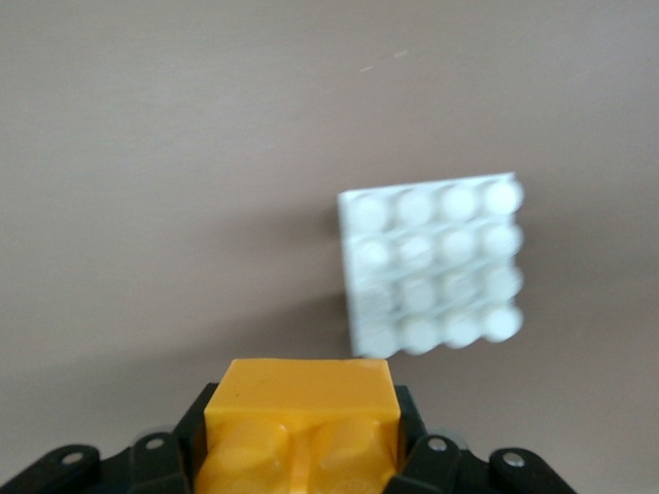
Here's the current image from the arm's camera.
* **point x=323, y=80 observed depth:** 26 cm
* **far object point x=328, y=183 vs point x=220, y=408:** Point x=328, y=183
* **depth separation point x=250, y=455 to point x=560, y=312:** 21 cm
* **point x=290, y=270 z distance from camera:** 29 cm
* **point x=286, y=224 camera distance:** 28 cm
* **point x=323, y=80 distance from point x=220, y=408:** 22 cm
